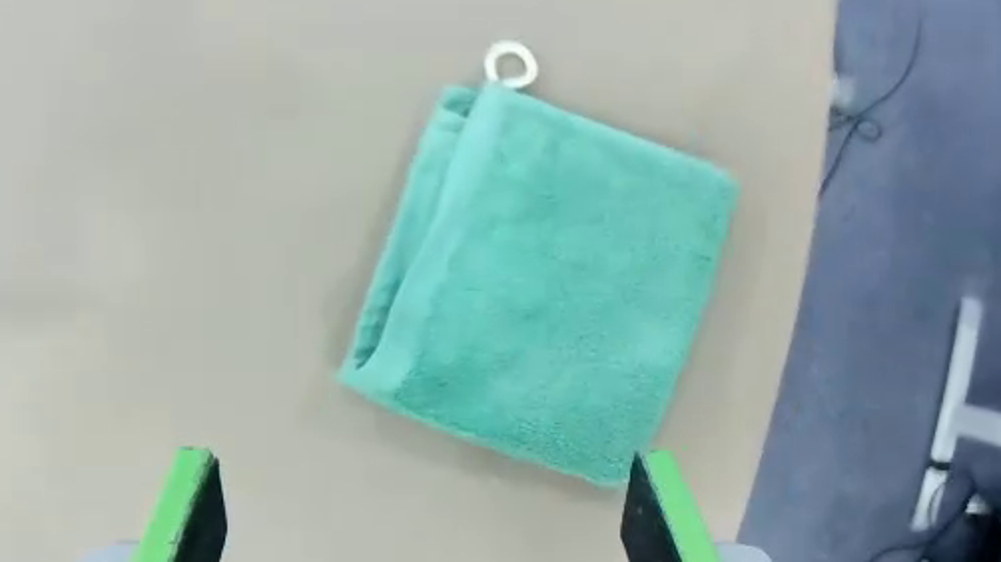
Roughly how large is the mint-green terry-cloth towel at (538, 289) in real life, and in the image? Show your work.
True size ≈ 18.2 cm
Edges: (481, 443), (600, 124)
Size in pixels = √((600 - 481)² + (443 - 124)²) = 340 px
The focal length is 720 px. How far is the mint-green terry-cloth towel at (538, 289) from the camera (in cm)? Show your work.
Distance = focal length × true size / size in pixels = 720 × 18.2 / 340 = 38.5 cm
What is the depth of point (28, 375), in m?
0.397
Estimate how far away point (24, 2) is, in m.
0.407
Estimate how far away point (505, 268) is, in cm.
37.2
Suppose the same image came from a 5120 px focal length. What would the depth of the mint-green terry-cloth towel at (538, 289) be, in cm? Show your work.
Distance = focal length × true size / size in pixels = 5120 × 18.2 / 340 = 274.1 cm
